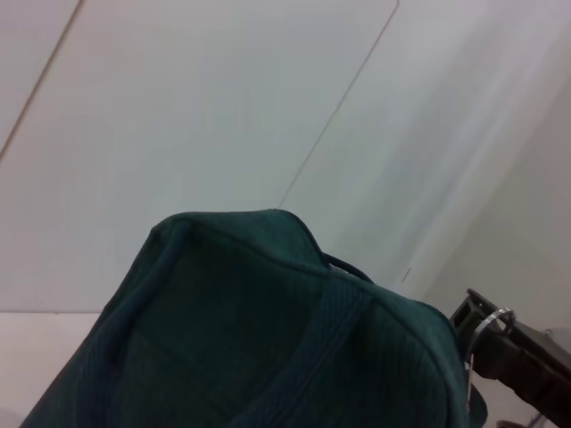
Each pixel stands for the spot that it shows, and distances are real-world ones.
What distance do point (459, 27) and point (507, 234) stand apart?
0.89m

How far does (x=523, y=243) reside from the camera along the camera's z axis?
1535 mm

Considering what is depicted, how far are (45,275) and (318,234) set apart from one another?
0.44m

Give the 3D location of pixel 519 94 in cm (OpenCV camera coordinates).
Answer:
(54.1, -27.7, 123.8)

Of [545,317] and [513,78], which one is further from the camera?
[545,317]

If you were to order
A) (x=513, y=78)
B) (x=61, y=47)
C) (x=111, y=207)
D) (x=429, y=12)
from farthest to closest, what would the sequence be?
(x=513, y=78)
(x=429, y=12)
(x=111, y=207)
(x=61, y=47)

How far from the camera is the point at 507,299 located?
5.015 feet

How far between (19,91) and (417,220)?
3.057 ft

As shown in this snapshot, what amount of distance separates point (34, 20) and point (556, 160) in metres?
1.51

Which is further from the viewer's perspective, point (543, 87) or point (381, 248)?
point (543, 87)

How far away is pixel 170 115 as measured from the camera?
47.2 centimetres

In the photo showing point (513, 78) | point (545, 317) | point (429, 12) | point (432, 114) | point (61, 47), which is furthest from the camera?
point (545, 317)

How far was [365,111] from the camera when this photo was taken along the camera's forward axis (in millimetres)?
732

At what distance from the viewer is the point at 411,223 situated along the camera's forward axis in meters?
1.14

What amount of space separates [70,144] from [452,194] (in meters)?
1.02

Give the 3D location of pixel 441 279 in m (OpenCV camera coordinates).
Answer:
(0.470, 0.184, 1.592)

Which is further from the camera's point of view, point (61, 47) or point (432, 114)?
point (432, 114)

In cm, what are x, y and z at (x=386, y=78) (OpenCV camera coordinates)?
(14.3, -18.5, 73.1)

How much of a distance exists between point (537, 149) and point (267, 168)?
1.20m

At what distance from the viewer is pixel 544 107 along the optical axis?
1492 mm

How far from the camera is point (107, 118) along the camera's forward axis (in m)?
0.42

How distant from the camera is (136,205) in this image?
1.641ft

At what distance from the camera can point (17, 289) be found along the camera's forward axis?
450mm
